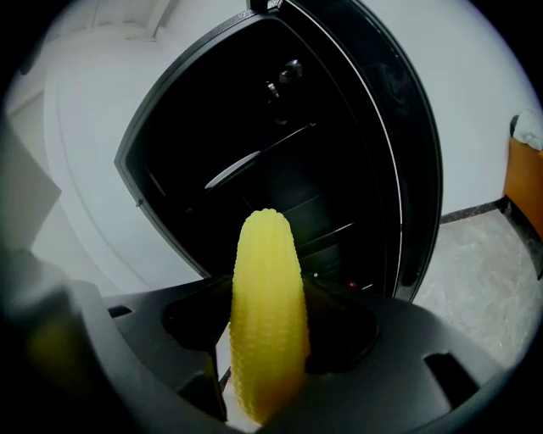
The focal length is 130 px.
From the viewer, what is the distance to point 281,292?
0.077m

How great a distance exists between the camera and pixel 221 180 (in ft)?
0.918

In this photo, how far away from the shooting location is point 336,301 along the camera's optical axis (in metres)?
0.053

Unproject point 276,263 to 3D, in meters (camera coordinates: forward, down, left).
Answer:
(0.088, 0.034, -0.003)

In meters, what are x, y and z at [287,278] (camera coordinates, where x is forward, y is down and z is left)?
(0.084, 0.044, -0.011)

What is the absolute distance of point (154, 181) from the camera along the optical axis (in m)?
0.196

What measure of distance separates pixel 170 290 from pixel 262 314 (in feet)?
0.177

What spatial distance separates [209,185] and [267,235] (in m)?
0.251

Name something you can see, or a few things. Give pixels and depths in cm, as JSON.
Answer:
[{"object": "yellow corn cob", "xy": [267, 314], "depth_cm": 6.7}]

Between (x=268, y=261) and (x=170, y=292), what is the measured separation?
62mm

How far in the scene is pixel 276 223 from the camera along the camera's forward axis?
0.107 m

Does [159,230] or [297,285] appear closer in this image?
[297,285]

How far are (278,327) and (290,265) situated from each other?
0.042 meters

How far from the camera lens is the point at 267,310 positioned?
69 mm

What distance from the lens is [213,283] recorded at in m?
0.066

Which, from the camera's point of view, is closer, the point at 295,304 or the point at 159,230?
the point at 295,304

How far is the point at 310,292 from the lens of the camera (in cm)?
7.3
